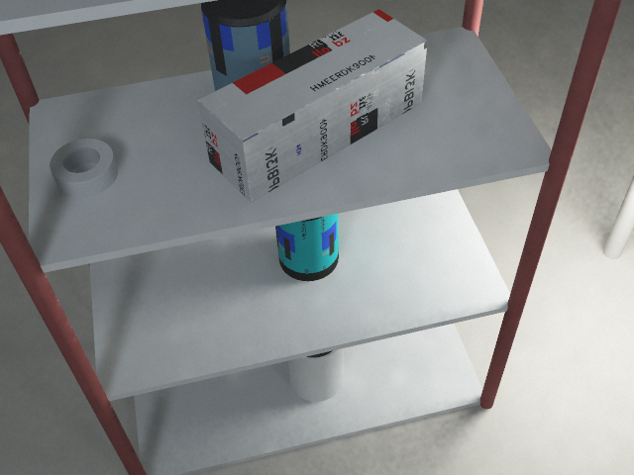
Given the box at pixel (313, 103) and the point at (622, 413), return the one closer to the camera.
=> The box at pixel (313, 103).
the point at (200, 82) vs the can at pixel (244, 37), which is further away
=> The point at (200, 82).
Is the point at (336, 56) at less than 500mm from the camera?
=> No.
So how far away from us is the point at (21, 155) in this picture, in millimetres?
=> 1343mm.
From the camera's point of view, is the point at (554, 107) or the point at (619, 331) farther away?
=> The point at (554, 107).
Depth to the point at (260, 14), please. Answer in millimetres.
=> 630mm.
